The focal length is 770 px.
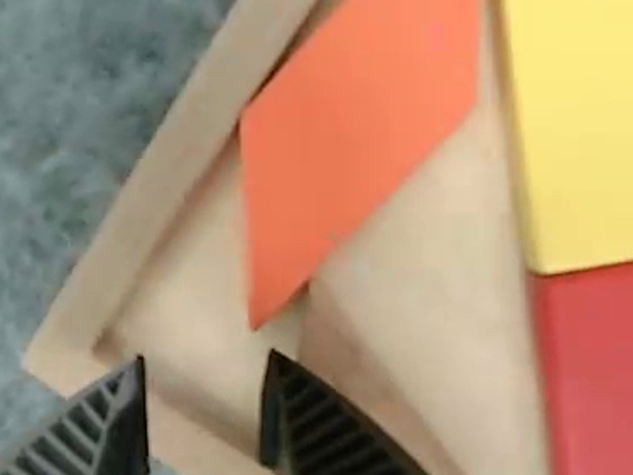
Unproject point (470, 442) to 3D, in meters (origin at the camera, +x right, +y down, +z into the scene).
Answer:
(0.026, 0.034, 0.132)

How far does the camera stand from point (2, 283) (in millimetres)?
126

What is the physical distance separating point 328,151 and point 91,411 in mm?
52

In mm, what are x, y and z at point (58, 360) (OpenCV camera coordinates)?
(-44, 21, 126)

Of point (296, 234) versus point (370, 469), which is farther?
point (296, 234)

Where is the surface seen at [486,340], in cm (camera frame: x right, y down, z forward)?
(2.7, 1.7, 12.8)

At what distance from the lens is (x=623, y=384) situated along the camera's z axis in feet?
0.406

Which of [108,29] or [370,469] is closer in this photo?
[370,469]

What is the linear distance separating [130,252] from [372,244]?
39 millimetres

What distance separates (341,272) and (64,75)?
5.5cm

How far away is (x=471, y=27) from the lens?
11.5cm

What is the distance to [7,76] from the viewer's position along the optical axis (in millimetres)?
122

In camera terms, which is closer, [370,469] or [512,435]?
[370,469]

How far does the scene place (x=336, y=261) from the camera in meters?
0.125

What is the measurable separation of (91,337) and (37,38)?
0.050m

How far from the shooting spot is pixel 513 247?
0.125 meters

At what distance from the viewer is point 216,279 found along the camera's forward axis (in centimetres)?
12.6

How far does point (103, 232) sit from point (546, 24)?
0.239ft

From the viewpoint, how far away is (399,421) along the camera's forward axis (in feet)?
0.429

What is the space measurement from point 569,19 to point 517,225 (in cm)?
3.0

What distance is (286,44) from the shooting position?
119 millimetres
